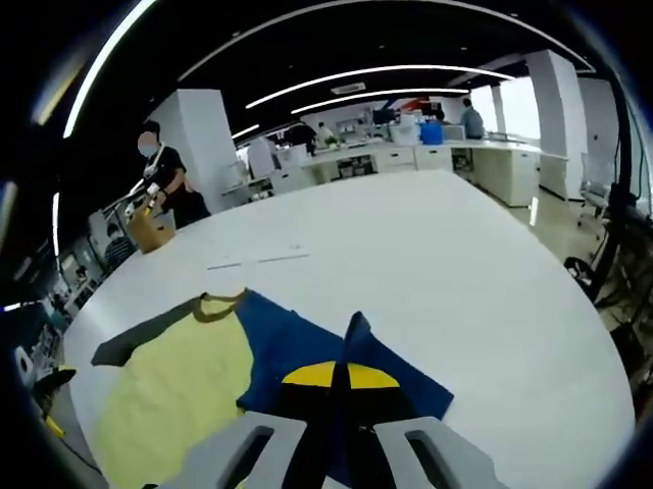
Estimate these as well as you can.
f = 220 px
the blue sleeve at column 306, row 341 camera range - 24 cm.
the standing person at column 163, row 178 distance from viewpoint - 108 cm.
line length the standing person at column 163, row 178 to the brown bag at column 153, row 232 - 49 cm.
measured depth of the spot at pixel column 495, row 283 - 24 cm.
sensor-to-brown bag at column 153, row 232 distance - 90 cm.
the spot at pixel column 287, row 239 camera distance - 51 cm.
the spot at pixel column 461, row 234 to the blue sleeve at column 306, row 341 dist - 33 cm.
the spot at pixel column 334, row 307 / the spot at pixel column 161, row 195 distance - 160 cm.
